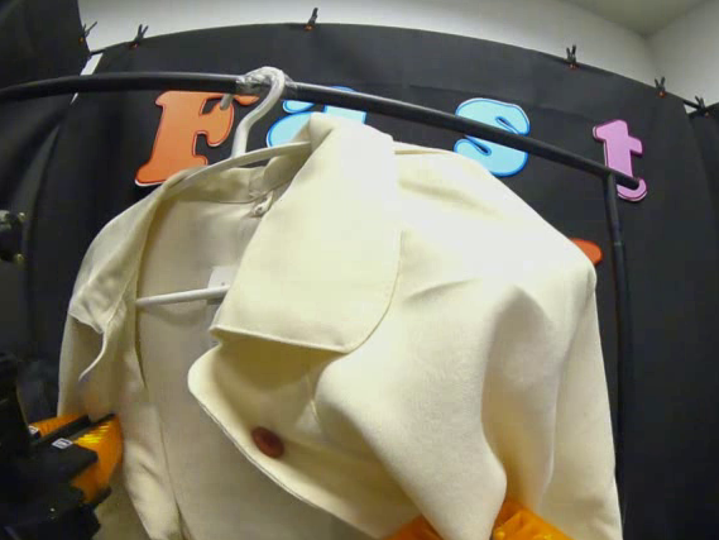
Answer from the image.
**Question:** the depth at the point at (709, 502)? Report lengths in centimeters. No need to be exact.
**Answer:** 65 cm

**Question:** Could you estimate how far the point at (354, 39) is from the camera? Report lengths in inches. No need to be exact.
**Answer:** 38 in

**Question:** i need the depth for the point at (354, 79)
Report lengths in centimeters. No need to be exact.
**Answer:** 92 cm

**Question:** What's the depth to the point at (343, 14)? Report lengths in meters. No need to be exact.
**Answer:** 1.89 m

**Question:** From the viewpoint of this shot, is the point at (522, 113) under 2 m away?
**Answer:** yes

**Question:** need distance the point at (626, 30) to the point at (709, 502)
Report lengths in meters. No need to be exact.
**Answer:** 3.27 m

